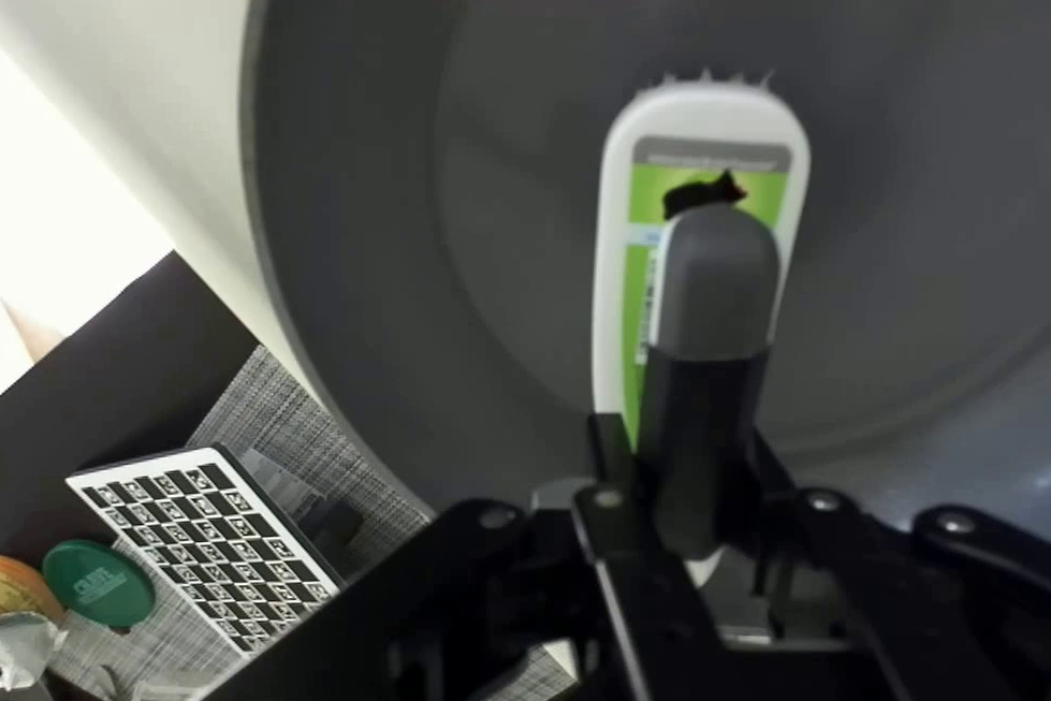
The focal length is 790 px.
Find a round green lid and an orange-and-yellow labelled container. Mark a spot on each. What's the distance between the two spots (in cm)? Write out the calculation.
Round green lid: at (99, 582), depth ≈ 62.3 cm
Orange-and-yellow labelled container: at (5, 592), depth ≈ 61.1 cm
Offset across the image ≈ 6.6 cm
Depth offset = 62.3 − 61.1 = 1.2 cm
Distance = √(offset across the image² + depth offset²) = √(6.6² + 1.2²) = 6.7 cm
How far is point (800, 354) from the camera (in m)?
0.214
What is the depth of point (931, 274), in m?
0.195
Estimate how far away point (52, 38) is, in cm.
21.6
